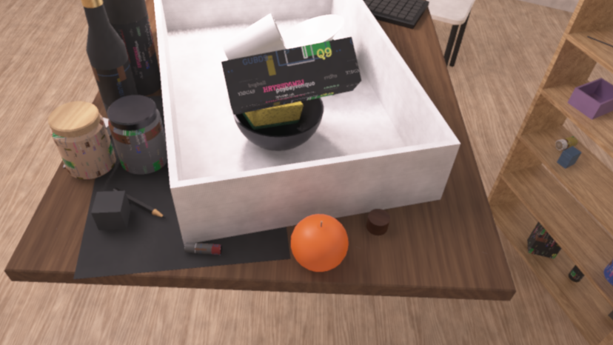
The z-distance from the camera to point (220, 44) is 1062 mm.
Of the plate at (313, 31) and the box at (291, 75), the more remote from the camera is the plate.
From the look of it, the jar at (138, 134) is 727 mm from the camera.
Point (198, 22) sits 1098 mm from the camera.
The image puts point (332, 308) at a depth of 1616 mm.
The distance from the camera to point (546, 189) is 1747 mm.
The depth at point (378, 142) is 862 mm.
